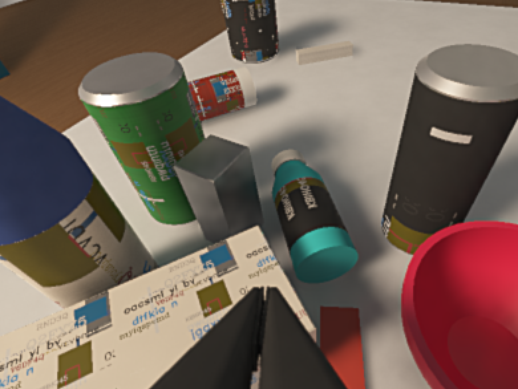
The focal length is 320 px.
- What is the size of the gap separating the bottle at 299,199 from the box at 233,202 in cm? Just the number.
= 1.1
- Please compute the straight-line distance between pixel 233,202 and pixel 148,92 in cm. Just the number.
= 8.4
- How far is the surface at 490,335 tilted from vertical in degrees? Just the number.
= 90
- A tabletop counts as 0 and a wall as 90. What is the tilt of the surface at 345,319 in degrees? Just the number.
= 0
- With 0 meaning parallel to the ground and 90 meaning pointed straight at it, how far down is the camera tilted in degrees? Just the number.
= 46
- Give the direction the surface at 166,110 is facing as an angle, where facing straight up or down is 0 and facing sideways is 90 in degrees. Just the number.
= 90
